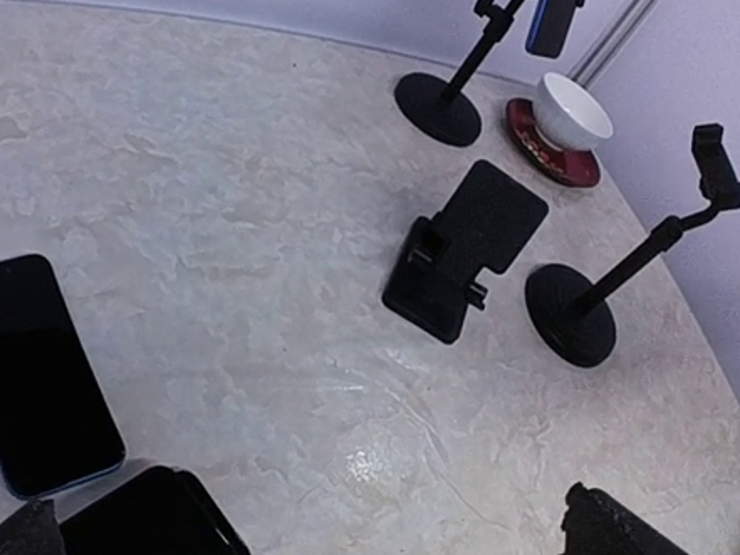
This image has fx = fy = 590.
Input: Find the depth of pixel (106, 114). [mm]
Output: 441 mm, roughly.
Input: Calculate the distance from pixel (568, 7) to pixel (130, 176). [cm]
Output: approx 44.3 cm
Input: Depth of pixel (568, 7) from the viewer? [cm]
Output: Close to 53.0 cm.
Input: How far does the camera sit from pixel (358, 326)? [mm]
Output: Its depth is about 441 mm.
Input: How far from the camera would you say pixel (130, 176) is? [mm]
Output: Estimated at 417 mm.
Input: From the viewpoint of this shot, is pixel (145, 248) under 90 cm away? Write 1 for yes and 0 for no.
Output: 1
